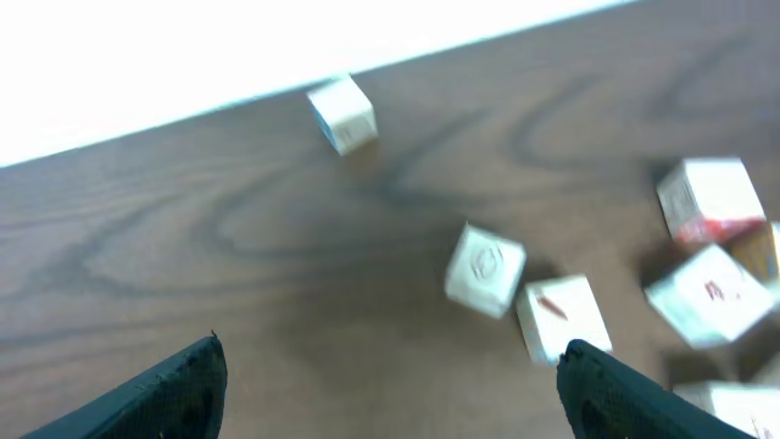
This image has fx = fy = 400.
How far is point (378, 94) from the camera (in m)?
0.289
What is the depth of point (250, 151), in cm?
27.5
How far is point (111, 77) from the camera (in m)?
0.251
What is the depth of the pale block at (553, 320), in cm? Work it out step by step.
Real size: about 3.7 cm
Edges: (522, 328), (599, 309)
Size in pixels = sqrt((599 - 522)^2 + (328 - 309)^2) = 79 px
Depth = focal length * real size / size in pixels = 400 * 3.7 / 79 = 18.7 cm
